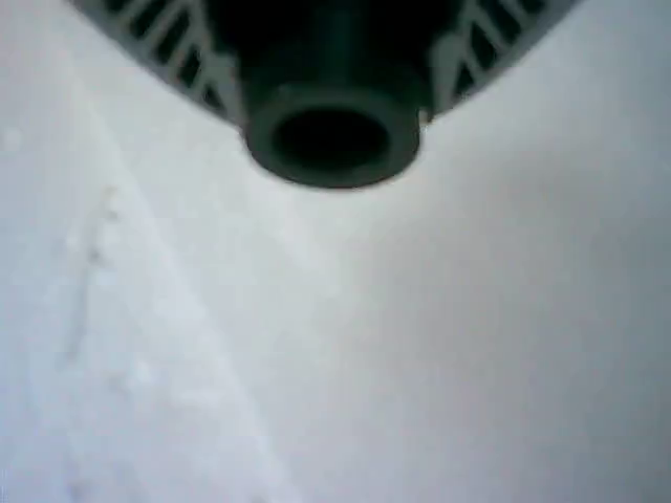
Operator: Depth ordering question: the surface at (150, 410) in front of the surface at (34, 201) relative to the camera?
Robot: No.
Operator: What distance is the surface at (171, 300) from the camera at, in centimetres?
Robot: ~18.2 cm.
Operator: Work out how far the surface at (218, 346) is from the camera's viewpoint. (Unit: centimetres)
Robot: ~19.6 cm.
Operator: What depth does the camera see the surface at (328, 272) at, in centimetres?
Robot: ~17.8 cm.
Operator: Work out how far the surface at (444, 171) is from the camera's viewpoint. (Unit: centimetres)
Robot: ~15.9 cm.
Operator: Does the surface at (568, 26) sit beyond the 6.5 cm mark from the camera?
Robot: Yes.
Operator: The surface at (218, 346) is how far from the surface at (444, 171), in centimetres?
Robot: ~11.4 cm.
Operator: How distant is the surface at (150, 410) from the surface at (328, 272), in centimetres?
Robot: ~11.0 cm.
